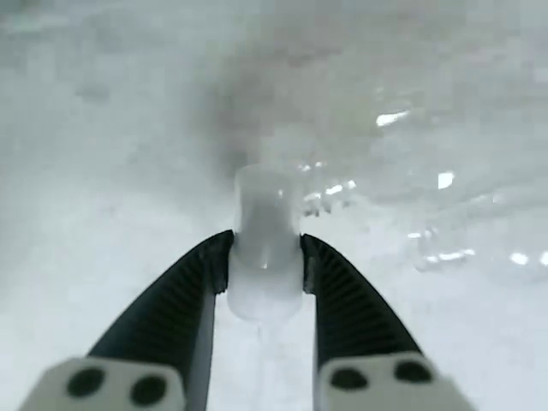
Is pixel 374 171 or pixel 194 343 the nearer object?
pixel 194 343

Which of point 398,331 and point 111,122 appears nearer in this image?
point 398,331

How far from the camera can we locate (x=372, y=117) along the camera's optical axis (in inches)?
5.90

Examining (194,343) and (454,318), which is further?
(454,318)

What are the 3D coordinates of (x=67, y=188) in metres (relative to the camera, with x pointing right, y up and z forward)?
(-0.082, 0.006, 0.147)

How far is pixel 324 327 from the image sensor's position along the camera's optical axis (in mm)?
96

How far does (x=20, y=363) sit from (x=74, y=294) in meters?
0.048

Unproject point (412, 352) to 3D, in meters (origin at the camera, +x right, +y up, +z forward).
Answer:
(0.029, -0.032, 0.085)

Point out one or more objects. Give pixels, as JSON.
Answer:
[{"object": "clear bottle", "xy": [445, 214]}]

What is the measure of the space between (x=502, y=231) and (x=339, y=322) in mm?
118

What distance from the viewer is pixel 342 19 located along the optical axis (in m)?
0.135

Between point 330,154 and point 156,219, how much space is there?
7.5 cm

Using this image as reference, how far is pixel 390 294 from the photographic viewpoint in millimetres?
187

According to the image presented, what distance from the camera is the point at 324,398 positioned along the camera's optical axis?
7.1cm

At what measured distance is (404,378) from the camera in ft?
0.242

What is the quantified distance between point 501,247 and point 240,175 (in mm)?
125

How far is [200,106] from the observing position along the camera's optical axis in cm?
14.1

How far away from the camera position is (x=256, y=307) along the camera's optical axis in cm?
12.9
